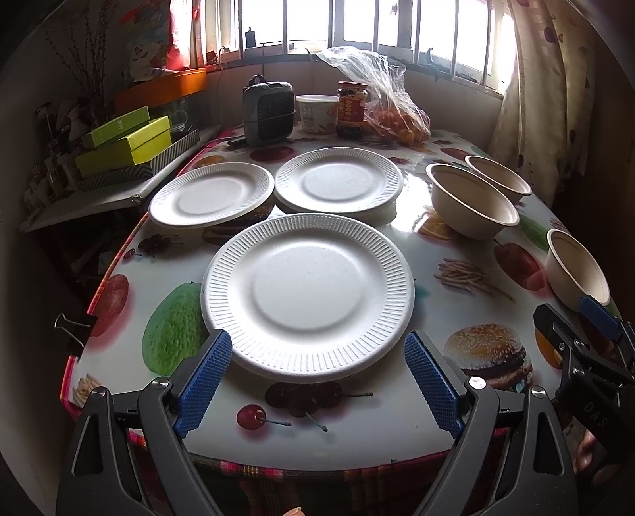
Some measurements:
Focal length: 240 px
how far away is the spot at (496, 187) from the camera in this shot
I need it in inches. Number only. 10.7
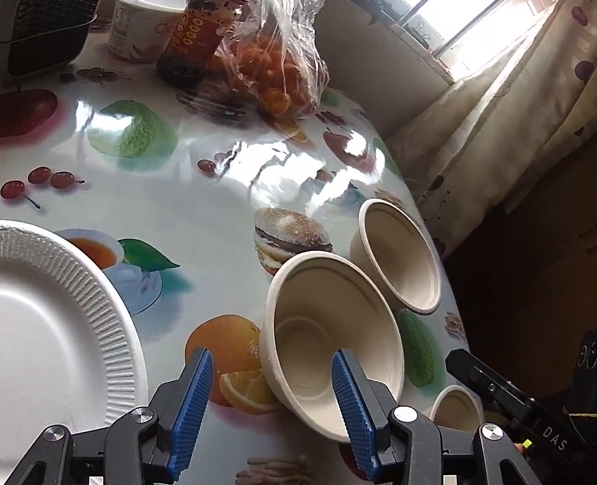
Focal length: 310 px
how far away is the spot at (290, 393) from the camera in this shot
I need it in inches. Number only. 5.6
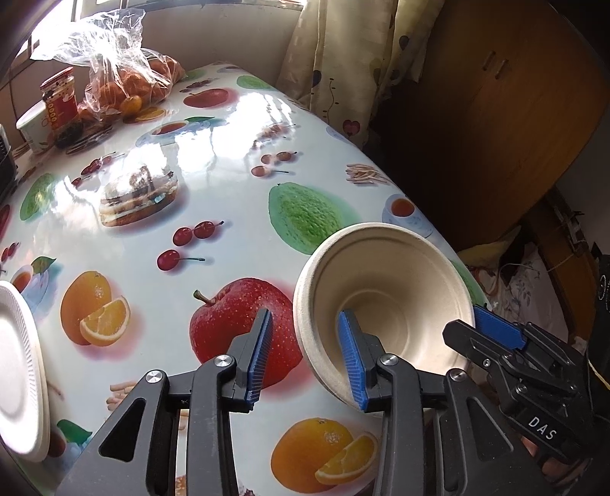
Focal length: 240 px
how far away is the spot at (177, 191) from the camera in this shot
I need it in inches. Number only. 8.2
